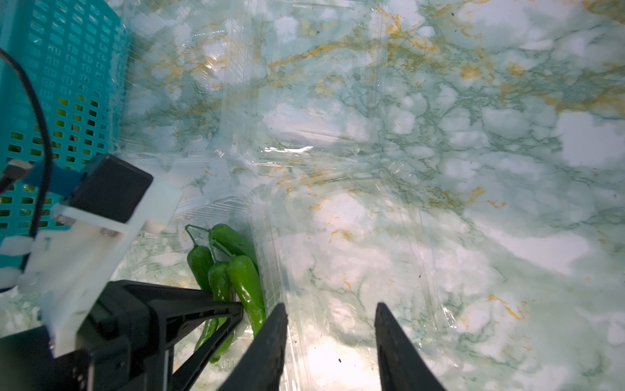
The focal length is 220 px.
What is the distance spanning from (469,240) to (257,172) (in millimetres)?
206

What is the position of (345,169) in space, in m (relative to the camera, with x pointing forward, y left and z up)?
(0.211, -0.023, 0.020)

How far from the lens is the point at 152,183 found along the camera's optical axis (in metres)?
0.134

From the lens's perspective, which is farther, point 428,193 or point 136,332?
point 428,193

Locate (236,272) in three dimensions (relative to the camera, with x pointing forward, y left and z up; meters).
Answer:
(0.190, 0.075, -0.065)

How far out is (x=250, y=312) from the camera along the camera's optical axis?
19.3cm

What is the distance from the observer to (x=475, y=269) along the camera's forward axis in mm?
181

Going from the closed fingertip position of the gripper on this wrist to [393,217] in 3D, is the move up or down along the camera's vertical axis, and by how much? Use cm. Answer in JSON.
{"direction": "up", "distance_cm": 2.9}

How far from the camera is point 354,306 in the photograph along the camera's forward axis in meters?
0.196

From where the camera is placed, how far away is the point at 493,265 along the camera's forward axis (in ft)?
0.585

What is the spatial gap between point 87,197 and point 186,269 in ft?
0.481

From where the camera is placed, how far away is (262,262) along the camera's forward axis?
0.218 meters

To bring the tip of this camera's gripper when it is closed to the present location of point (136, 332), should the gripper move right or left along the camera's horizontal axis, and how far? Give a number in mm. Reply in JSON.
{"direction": "left", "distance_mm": 106}

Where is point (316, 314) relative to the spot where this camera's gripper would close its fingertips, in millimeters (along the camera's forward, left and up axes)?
(107, 6, -55)

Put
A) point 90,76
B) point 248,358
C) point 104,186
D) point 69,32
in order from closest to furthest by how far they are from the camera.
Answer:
point 248,358 < point 104,186 < point 69,32 < point 90,76

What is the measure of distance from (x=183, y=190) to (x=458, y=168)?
28.3 centimetres

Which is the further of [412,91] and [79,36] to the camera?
[79,36]

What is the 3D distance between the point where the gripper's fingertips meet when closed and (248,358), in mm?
38

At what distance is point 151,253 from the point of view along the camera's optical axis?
0.247 meters

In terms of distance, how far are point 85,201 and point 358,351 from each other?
21.4 cm

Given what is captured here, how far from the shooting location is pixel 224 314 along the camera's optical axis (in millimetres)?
182

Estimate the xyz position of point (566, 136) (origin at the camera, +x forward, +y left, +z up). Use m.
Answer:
(0.177, -0.199, 0.042)

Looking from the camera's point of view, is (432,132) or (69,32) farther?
(69,32)

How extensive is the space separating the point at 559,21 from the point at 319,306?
1.030 ft

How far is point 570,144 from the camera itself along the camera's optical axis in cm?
17.6

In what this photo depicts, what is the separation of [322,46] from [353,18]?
1.60 inches

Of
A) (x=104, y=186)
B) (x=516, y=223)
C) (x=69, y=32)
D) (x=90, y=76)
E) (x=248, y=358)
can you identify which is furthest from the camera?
(x=90, y=76)
